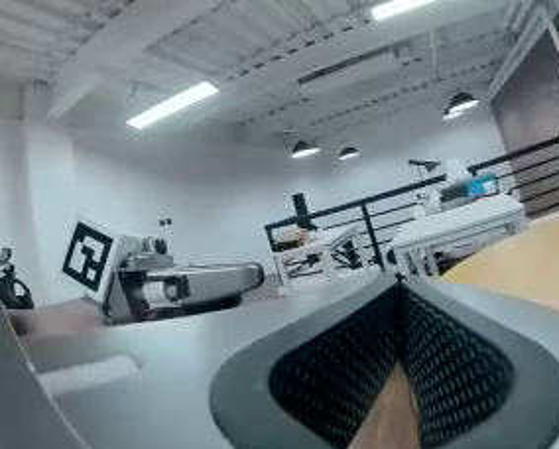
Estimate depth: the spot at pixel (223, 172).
around 5.72 meters
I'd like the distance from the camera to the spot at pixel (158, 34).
around 2.23 meters
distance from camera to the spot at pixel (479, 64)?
around 3.67 meters
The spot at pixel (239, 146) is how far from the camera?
around 6.04 meters
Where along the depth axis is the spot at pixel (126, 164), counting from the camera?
around 4.45 meters
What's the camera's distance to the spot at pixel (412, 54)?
around 3.65 meters
